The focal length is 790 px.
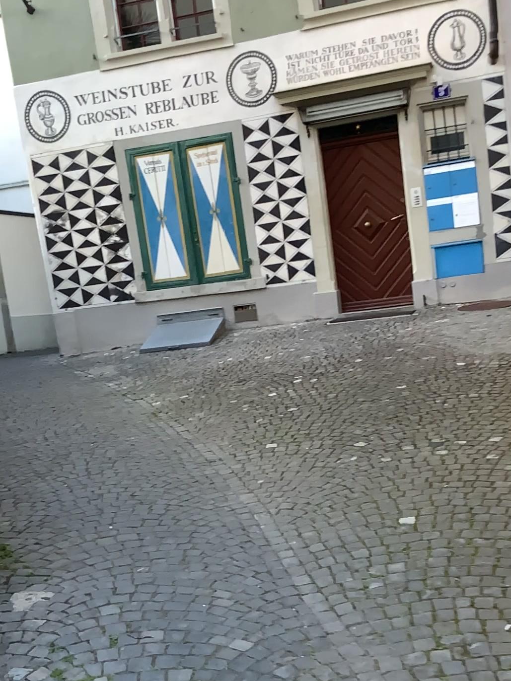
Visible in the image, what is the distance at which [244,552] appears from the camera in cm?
342

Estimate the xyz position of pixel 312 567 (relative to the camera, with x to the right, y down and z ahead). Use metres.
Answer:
(0.23, 0.93, 3.19)

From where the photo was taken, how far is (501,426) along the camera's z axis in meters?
4.48

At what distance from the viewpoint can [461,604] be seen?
268 centimetres

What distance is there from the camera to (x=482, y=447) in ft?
13.8

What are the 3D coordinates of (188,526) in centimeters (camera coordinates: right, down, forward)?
(-32, 90, 379)

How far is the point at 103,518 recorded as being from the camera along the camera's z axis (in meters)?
3.97

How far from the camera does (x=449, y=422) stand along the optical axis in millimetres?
4728

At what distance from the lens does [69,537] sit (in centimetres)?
373

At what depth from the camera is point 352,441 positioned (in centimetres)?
478

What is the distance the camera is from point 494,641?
2420 millimetres
